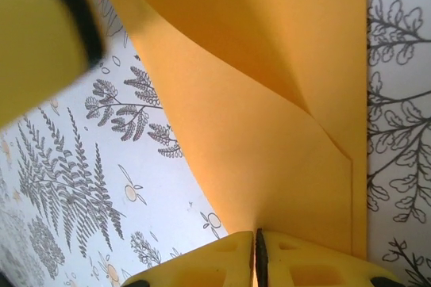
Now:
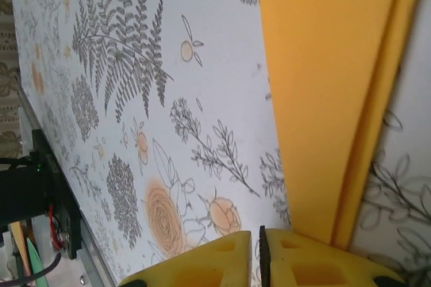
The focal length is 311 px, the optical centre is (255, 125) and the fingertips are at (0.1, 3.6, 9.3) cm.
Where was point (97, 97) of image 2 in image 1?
[57, 236]
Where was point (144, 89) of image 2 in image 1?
[102, 226]
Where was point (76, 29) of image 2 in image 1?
[22, 175]
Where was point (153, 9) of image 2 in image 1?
[92, 159]
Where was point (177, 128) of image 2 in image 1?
[140, 257]
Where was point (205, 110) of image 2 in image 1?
[160, 240]
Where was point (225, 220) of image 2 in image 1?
out of view
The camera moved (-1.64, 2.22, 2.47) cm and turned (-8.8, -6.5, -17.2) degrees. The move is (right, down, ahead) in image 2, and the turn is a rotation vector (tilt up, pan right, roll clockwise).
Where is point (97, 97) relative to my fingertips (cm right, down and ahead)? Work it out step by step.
Same point in image 1: (57, 236)
Lens distortion: small
With the camera's turn undone = (57, 236) rotated by (8.8, 6.5, 17.2) degrees = (93, 128)
Parallax in y = 128 - 97 = 31 px
Pixels from centre = 128 - 125 = 3 px
Depth = (focal length · move down - pixels from centre · move ahead) / parallax = (311 · 2.22 - 3 · 2.47) / 31 = (690.42 - 7.41) / 31 = 683.01 / 31 = 22.0 cm
Right of the camera = (x - centre x) · depth / focal length = (97 - 255) · 22.0 / 311 = -11.2 cm
Down from the camera = (y - centre y) · depth / focal length = (97 - 125) · 22.0 / 311 = -2.0 cm
Offset = (right, down, depth) - fingertips = (-11.2, -2.0, 22.0) - (0.1, 3.6, 9.3) = (-11.3, -5.6, 12.7) cm
Would closing now pinch that exact spot? no
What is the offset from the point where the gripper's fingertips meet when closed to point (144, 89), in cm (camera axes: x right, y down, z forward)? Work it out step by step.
Same point in image 1: (102, 226)
Lens distortion: small
With the camera's turn undone = (102, 226) rotated by (8.8, 6.5, 17.2) degrees = (132, 132)
Parallax in y = 132 - 89 = 43 px
Pixels from centre = 132 - 125 = 7 px
Depth = (focal length · move down - pixels from centre · move ahead) / parallax = (311 · 2.22 - 7 · 2.47) / 43 = (690.42 - 17.29) / 43 = 673.13 / 43 = 15.7 cm
Right of the camera = (x - centre x) · depth / focal length = (144 - 255) · 15.7 / 311 = -5.6 cm
Down from the camera = (y - centre y) · depth / focal length = (89 - 125) · 15.7 / 311 = -1.8 cm
Offset = (right, down, depth) - fingertips = (-5.6, -1.8, 15.7) - (0.1, 3.6, 9.3) = (-5.7, -5.4, 6.4) cm
Would closing now pinch that exact spot? no
